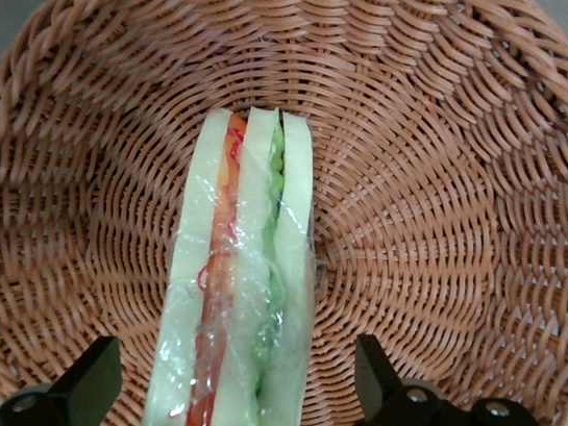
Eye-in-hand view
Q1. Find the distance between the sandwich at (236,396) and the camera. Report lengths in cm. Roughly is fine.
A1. 12 cm

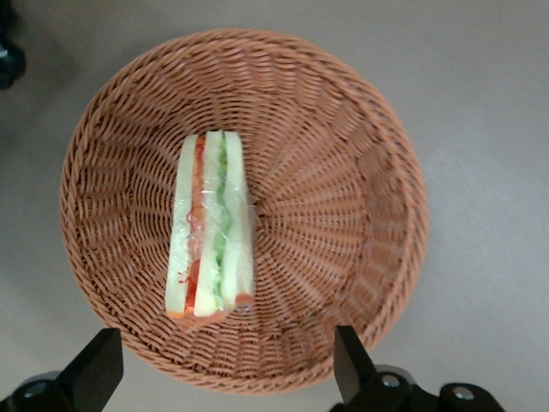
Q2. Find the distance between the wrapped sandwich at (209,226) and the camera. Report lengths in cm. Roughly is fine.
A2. 25 cm

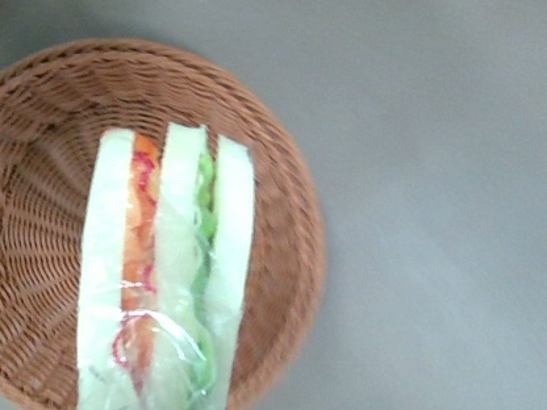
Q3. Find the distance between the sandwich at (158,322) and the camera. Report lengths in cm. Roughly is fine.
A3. 12 cm

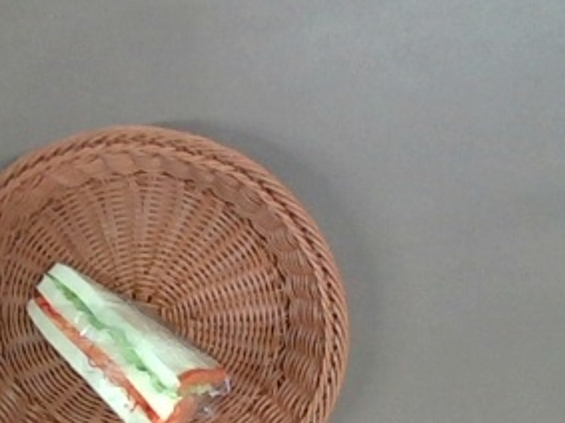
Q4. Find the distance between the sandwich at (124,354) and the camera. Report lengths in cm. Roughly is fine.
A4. 49 cm

